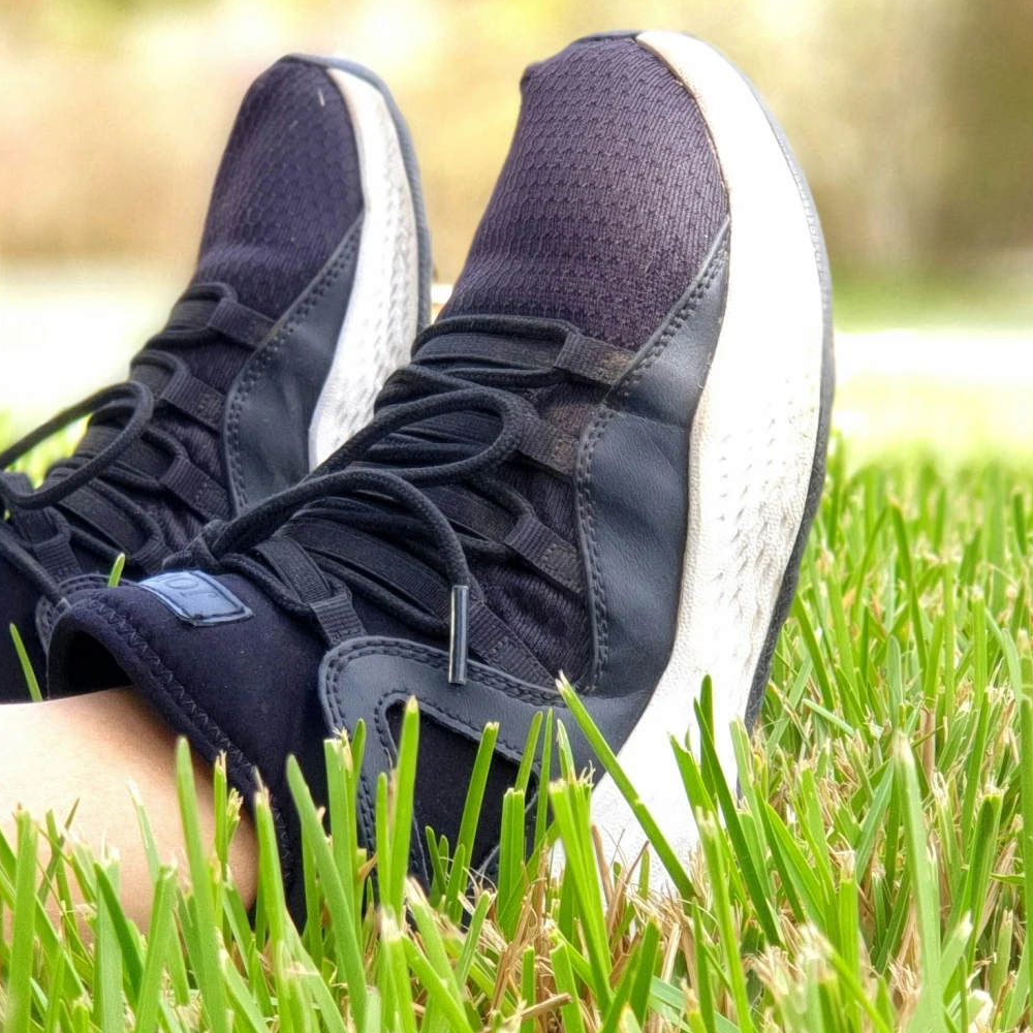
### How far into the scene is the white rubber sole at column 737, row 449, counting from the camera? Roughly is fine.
Its depth is about 102 cm.

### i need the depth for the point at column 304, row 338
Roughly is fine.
Depth: 120 cm.

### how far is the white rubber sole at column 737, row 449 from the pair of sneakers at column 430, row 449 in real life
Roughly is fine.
Looks like 9 cm.

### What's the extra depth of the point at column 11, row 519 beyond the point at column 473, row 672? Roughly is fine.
by 16 cm

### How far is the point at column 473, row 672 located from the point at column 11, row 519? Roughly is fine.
Just about 23 cm.

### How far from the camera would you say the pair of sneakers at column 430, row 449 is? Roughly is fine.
102 cm or so.

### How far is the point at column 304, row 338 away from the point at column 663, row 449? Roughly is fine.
Around 22 cm.

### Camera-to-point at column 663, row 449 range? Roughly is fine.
Looks like 102 cm.

